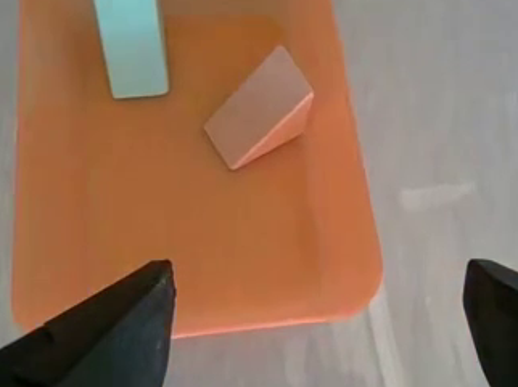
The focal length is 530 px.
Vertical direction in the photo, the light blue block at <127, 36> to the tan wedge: down.
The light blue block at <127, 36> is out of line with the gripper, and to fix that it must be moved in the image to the right.
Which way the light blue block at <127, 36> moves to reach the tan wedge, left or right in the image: right.
